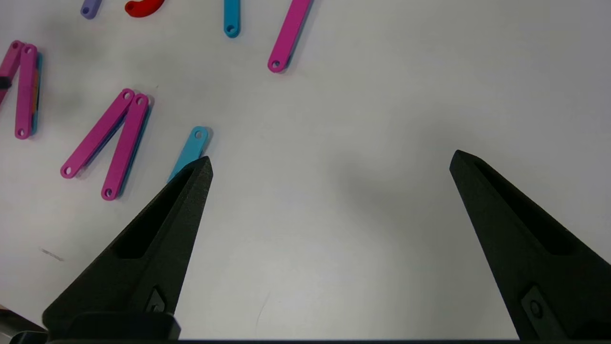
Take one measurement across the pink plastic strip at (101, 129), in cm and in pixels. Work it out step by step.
True size ≈ 13.0 cm
Edge pixels: (64, 177), (132, 91)
Size in pixels = √((132 - 64)² + (177 - 91)²) = 110 px
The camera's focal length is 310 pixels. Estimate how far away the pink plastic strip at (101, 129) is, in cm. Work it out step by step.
Distance = focal length · true size / size in pixels = 310 · 13.0 / 110 = 36.6 cm
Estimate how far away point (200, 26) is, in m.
0.384
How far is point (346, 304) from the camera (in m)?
0.299
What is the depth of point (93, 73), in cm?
39.6
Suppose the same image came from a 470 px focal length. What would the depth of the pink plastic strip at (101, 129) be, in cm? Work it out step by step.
Distance = focal length · true size / size in pixels = 470 · 13.0 / 110 = 55.5 cm
